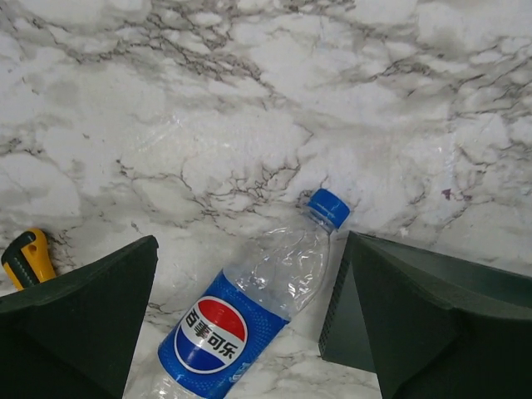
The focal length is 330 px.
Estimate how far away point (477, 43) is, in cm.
25.1
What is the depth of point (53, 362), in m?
0.078
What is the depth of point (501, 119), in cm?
25.4
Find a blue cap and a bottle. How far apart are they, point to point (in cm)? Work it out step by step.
Blue cap: pixel (324, 201), depth ≈ 23.6 cm
Bottle: pixel (255, 295), depth ≈ 23.0 cm
Offset across the image ≈ 8.3 cm
Depth offset = 23.6 − 23.0 = 0.6 cm
Distance = √(offset across the image² + depth offset²) = √(8.3² + 0.6²) = 8.3 cm
